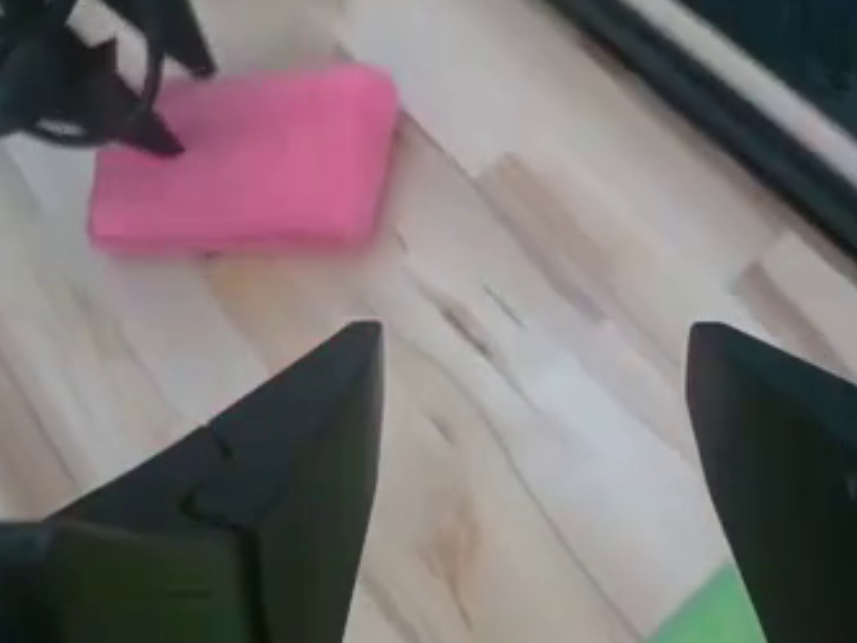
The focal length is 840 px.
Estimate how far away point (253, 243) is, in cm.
40.2
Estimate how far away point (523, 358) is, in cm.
36.7
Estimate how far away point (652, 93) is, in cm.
41.0
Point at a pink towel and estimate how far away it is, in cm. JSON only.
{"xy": [274, 186], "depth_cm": 39.3}
